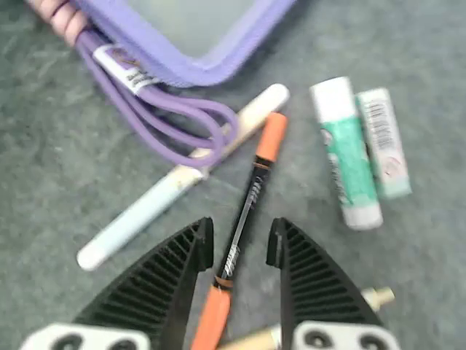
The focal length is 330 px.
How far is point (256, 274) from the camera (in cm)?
19.0
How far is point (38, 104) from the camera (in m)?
0.172
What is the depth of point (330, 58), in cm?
19.5
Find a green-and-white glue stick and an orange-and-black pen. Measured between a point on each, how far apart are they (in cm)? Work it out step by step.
Green-and-white glue stick: pixel (332, 95), depth ≈ 17.7 cm
Orange-and-black pen: pixel (212, 321), depth ≈ 18.0 cm
Gap in the image plane ≈ 13.9 cm
Depth gap = 18.0 − 17.7 = 0.3 cm
Distance = √(gap in the image plane² + depth gap²) = √(13.9² + 0.3²) = 13.9 cm
